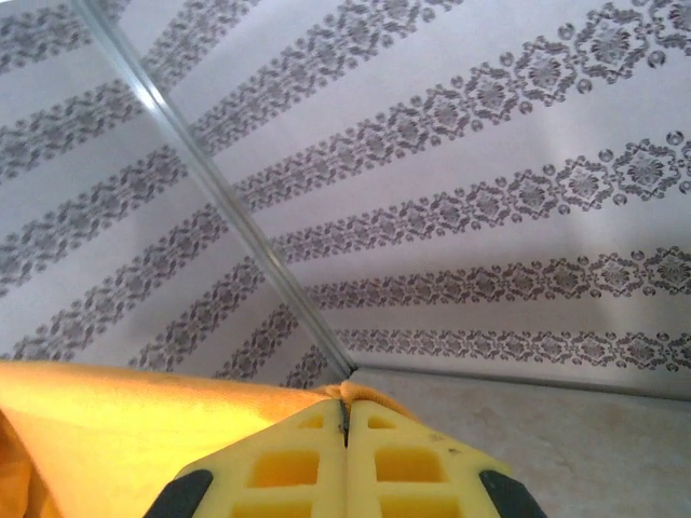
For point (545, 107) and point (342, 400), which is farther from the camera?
point (545, 107)

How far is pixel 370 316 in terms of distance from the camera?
881 millimetres

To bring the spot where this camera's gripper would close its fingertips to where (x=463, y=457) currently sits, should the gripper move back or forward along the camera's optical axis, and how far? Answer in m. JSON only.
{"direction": "back", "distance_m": 0.027}

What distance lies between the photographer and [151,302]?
76.3 cm

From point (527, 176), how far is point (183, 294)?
626 millimetres

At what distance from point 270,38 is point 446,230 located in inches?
14.55

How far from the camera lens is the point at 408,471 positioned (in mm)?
72

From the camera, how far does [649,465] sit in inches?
20.54

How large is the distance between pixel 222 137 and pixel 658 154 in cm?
65.4

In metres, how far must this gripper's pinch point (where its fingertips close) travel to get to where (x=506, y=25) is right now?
0.460

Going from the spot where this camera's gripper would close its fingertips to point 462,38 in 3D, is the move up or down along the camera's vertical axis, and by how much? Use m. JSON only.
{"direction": "up", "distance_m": 0.279}

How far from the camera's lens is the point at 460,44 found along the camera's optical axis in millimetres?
460

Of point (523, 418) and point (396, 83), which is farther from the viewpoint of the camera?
point (523, 418)

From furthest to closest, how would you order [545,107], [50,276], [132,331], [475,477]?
[132,331]
[50,276]
[545,107]
[475,477]

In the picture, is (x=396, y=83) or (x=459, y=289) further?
(x=459, y=289)

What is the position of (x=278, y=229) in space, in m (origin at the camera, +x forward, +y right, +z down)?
(0.866, -0.138, -0.070)

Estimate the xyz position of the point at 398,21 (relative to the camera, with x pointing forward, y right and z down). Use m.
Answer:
(0.479, 0.060, -0.276)

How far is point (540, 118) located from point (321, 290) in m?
0.575

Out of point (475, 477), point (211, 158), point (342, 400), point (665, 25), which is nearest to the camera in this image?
point (475, 477)

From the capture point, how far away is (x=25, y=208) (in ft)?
2.118

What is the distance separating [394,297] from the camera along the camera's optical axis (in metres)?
0.798

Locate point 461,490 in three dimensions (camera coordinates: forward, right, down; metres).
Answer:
(0.058, 0.016, 0.031)

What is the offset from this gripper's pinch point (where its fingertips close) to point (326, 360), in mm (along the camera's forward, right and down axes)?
(935, -47, 200)

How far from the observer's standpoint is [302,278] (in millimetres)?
935

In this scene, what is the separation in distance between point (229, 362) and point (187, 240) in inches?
10.13

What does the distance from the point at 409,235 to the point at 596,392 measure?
0.371m

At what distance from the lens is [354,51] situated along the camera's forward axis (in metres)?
0.532
